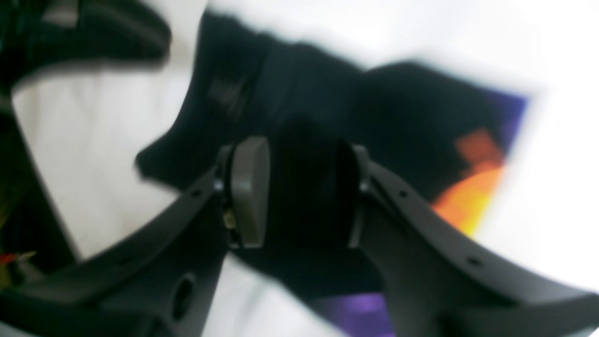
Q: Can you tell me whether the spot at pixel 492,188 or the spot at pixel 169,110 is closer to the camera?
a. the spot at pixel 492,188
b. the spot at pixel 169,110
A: a. the spot at pixel 492,188
